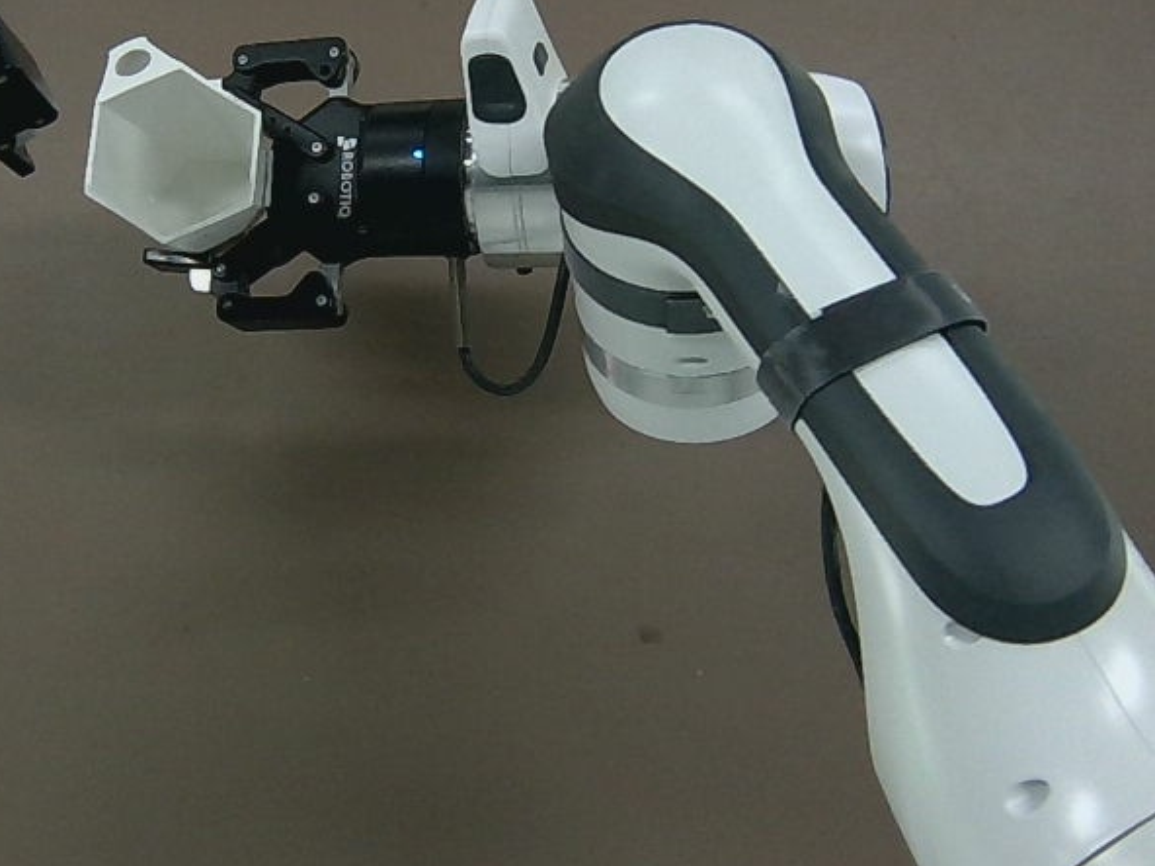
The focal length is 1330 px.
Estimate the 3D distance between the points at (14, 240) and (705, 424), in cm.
49.8
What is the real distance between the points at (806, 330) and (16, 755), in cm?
62.1
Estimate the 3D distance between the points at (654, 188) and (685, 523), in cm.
44.0
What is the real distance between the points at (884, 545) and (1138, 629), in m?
0.070
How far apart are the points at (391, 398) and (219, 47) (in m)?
0.257
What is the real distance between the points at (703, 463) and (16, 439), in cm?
43.7
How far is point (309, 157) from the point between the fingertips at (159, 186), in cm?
8.6
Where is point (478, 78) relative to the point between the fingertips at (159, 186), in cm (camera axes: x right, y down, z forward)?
15.8, -3.4, -10.5
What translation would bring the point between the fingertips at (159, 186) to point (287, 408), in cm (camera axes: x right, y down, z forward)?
5.0, 12.2, 16.6
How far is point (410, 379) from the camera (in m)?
0.849
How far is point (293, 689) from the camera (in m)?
0.838
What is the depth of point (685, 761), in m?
0.835
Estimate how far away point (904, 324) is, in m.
0.403
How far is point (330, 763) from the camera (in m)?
0.831
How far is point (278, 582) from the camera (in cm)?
84.1
